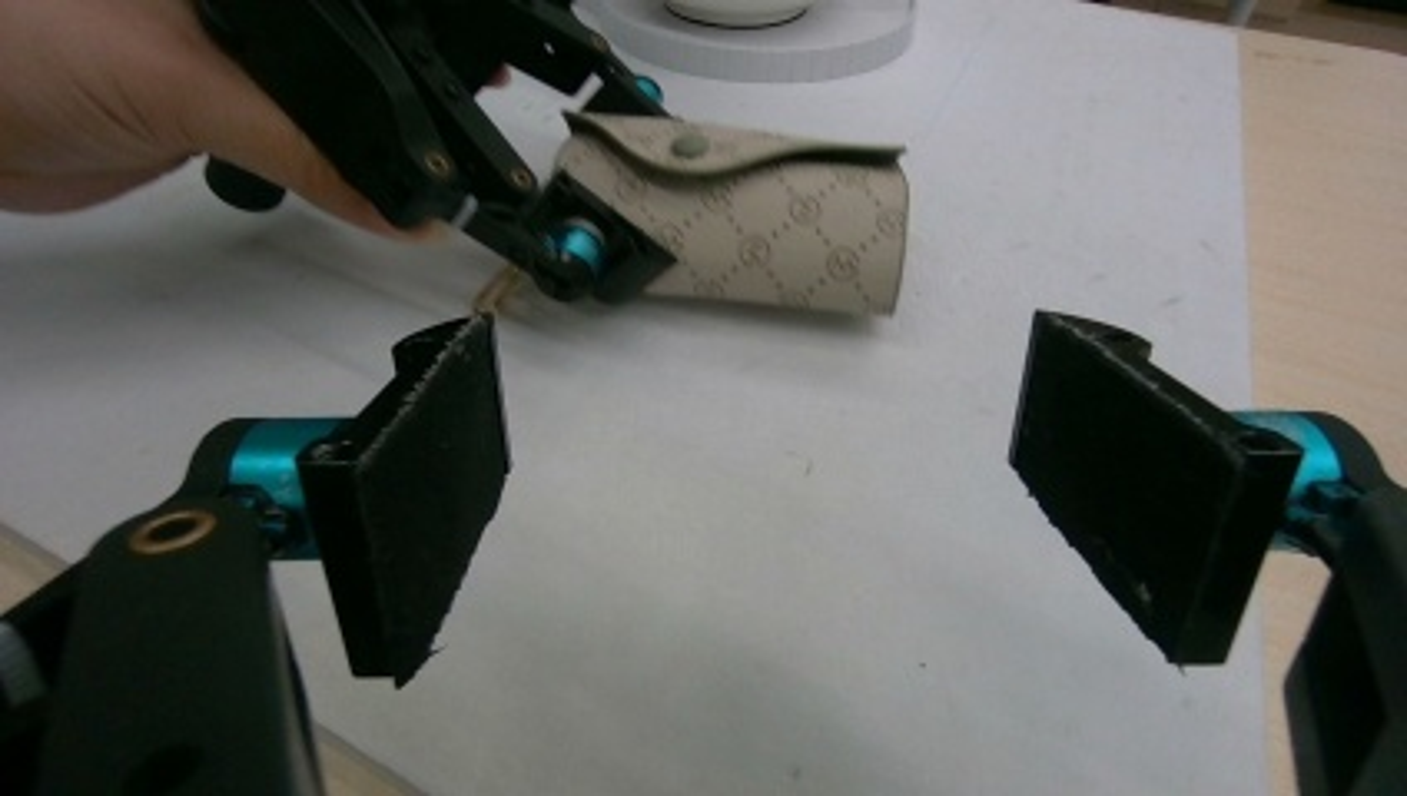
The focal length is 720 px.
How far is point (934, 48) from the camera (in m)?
0.373
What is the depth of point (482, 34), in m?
0.210
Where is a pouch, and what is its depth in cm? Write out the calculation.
Location: (774, 210)
Edges: (600, 198), (903, 236)
Span in the image = sqrt((903 - 600)^2 + (236 - 198)^2) = 305 px
True span: about 8.7 cm
Depth = focal length * true span / span in the image = 720 * 8.7 / 305 = 20.5 cm
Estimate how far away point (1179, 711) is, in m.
0.140
